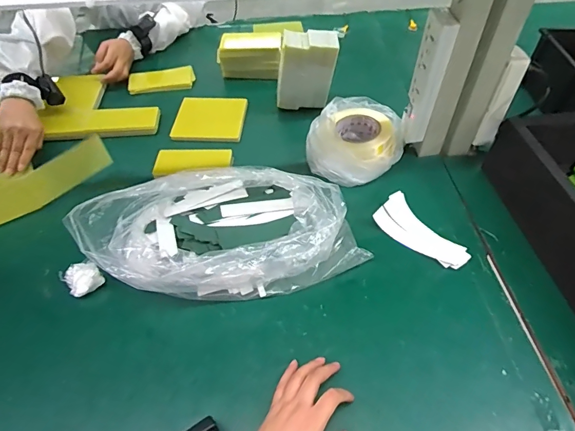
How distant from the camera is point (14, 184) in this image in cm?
66.3

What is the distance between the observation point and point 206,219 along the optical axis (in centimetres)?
62.1

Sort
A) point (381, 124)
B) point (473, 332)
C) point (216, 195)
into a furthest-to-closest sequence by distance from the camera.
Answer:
point (381, 124)
point (216, 195)
point (473, 332)

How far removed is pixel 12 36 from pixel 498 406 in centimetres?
106.5

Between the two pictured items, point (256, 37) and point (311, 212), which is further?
point (256, 37)

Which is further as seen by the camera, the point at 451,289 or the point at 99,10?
the point at 99,10

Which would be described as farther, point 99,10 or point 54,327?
point 99,10

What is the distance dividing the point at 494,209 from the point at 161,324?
22.45 inches

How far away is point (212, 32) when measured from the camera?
45.33 inches

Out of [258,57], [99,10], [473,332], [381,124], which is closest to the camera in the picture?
[473,332]

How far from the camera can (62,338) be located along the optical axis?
54.9 cm

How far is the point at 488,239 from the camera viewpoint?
25.12 inches

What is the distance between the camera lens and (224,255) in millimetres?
531

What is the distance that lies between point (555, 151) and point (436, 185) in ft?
0.642

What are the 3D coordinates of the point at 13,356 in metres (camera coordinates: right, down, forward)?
(-0.371, 0.191, 0.533)

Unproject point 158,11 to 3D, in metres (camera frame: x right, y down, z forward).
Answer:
(-0.342, -0.544, 1.049)

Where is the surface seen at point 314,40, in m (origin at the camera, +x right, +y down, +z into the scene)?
(0.053, -0.344, 0.775)

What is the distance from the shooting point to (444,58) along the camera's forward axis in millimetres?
597

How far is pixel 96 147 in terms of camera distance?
69.6cm

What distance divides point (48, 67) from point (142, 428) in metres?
0.811

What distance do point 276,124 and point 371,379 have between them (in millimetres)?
554

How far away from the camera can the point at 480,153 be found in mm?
760

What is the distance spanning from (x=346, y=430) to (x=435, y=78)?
0.523 metres
